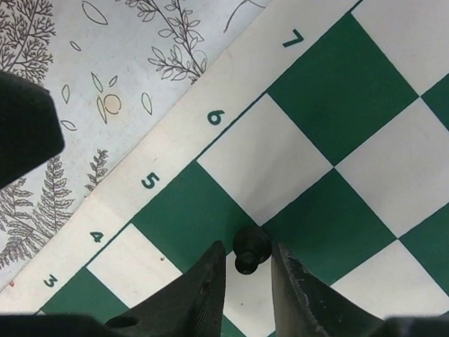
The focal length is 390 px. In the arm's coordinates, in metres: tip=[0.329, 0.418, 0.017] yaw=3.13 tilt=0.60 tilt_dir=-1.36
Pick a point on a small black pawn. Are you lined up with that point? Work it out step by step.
Small black pawn: pixel (251, 243)
Where the gripper would land if it went straight down: (248, 248)
Offset right in the image: about 0.001 m
Offset up in the image: about 0.002 m
Image right, in the arm's axes = (cos(yaw), sin(yaw)) = (cos(3.13), sin(3.13)) = (-1.000, 0.012)
Image up, in the arm's axes = (-sin(yaw), cos(yaw)) = (-0.012, -1.000)
Move = offset right * image right + offset up * image up = 0.001 * (-1.000, 0.012) + 0.002 * (-0.012, -1.000) = (-0.001, -0.002) m
Goal = tip + move = (0.329, 0.418) + (-0.001, -0.002) = (0.328, 0.416) m
Distance to move = sqrt((-0.001)^2 + (-0.002)^2) = 0.002 m
Lined up (within 0.02 m)? 0.002 < 0.02, so yes
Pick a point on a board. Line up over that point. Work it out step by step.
Board: pixel (399, 128)
Where the gripper would land if it went straight down: (248, 248)
Offset right in the image: about 0.052 m
Offset up in the image: about 0.045 m
Image right, in the arm's axes = (cos(yaw), sin(yaw)) = (cos(3.13), sin(3.13)) = (-1.000, 0.012)
Image up, in the arm's axes = (-sin(yaw), cos(yaw)) = (-0.012, -1.000)
Move = offset right * image right + offset up * image up = 0.052 * (-1.000, 0.012) + 0.045 * (-0.012, -1.000) = (-0.053, -0.044) m
Goal = tip + move = (0.329, 0.418) + (-0.053, -0.044) = (0.276, 0.374) m
Distance to move = sqrt((-0.053)^2 + (-0.044)^2) = 0.069 m
Lined up already (within 0.02 m)? 0.069 >= 0.02, so no
